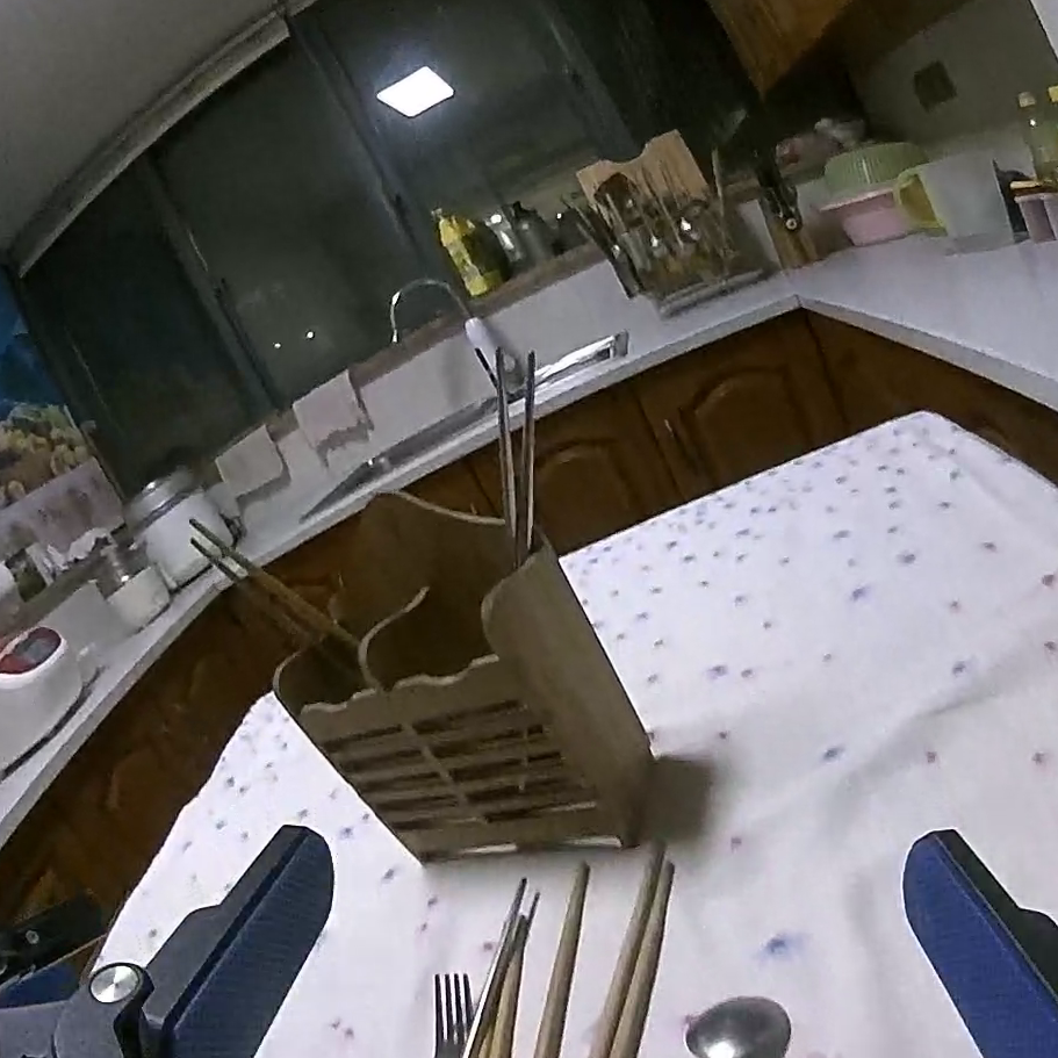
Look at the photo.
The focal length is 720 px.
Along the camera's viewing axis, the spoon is 21.7 centimeters out.
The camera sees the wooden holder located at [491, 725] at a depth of 30.3 centimeters.
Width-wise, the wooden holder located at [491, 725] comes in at 19.0 centimeters.
